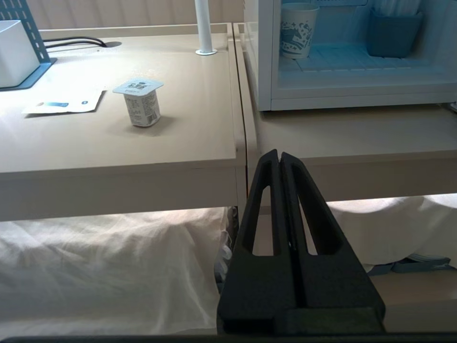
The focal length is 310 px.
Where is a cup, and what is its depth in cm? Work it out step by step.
Pixel: (140, 100)
Edges: (132, 79), (157, 121)
Apparent span = √((157 - 132)² + (121 - 79)²) = 49 px
Physical span ≈ 7.8 cm
Depth = focal length · physical span / apparent span = 310 · 7.8 / 49 = 49.3 cm
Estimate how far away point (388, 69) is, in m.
0.57
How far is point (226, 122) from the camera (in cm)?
53.4
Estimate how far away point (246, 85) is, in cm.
58.8
